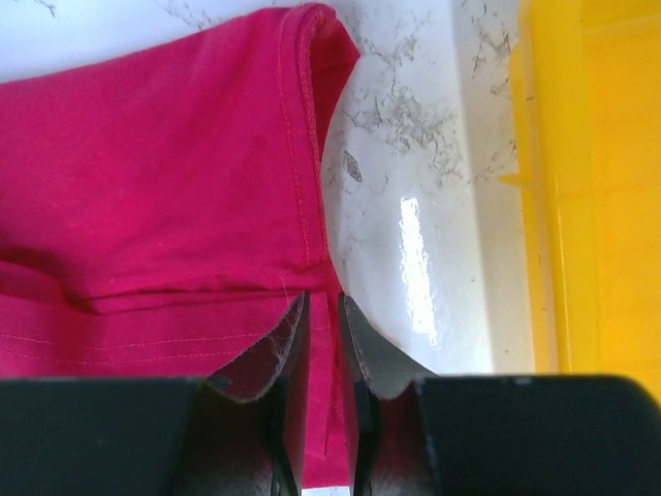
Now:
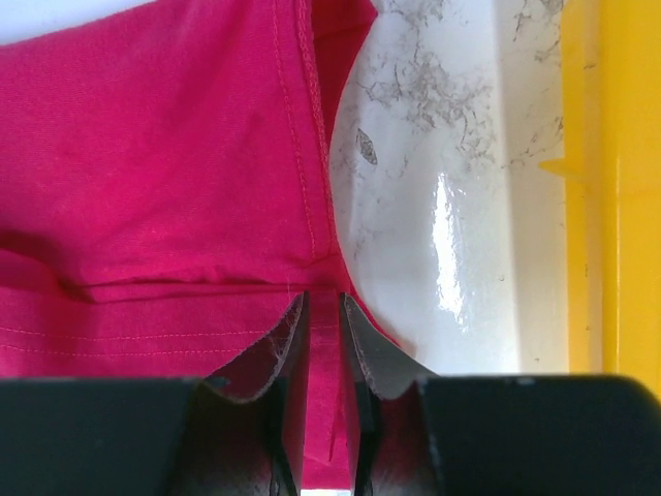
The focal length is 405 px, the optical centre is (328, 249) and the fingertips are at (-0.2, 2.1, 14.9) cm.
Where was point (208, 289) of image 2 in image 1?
[209, 297]
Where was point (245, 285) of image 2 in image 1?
[244, 292]
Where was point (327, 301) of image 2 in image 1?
[320, 303]
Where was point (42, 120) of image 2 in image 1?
[61, 145]
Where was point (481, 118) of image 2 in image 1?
[449, 141]
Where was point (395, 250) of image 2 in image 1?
[379, 257]
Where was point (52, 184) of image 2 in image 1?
[64, 203]
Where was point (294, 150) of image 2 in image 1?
[293, 168]
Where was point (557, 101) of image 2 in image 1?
[510, 127]
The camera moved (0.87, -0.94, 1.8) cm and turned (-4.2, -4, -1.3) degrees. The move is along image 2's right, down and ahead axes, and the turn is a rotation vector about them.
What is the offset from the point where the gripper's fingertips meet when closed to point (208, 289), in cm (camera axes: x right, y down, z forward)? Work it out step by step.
Match in image 1: (209, 297)
Lens distortion: small
Without the rotation = (209, 297) rotated by (4.2, 4, 1.3) degrees = (239, 264)
Disparity in x = 239 - 208 = 31 px
Pixels from centre = 239 - 328 = -89 px
Depth = (focal length · move right - pixels from centre · move ahead) / disparity = (405 · 0.87 - (-89) · 1.8) / 31 = (352.35 - (-160.2)) / 31 = 512.55 / 31 = 16.5 cm
Right of the camera = (x - centre x) · depth / focal length = (208 - 328) · 16.5 / 405 = -4.9 cm
Down from the camera = (y - centre y) · depth / focal length = (289 - 249) · 16.5 / 405 = 1.6 cm
Offset = (right, down, depth) - fingertips = (-4.9, 1.6, 16.5) - (-0.2, 2.1, 14.9) = (-4.7, -0.5, 1.6) cm
Would closing now pinch that exact spot? maybe
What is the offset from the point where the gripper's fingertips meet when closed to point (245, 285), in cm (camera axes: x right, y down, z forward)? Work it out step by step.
Match in image 1: (244, 292)
Lens distortion: small
Without the rotation = (244, 292) rotated by (4.2, 4, 1.3) degrees = (273, 260)
Disparity in x = 273 - 245 = 28 px
Pixels from centre = 273 - 328 = -55 px
Depth = (focal length · move right - pixels from centre · move ahead) / disparity = (405 · 0.87 - (-55) · 1.8) / 28 = (352.35 - (-99)) / 28 = 451.35 / 28 = 16.1 cm
Right of the camera = (x - centre x) · depth / focal length = (245 - 328) · 16.1 / 405 = -3.3 cm
Down from the camera = (y - centre y) · depth / focal length = (285 - 249) · 16.1 / 405 = 1.4 cm
Offset = (right, down, depth) - fingertips = (-3.3, 1.4, 16.1) - (-0.2, 2.1, 14.9) = (-3.1, -0.7, 1.2) cm
Would closing now pinch that exact spot? maybe
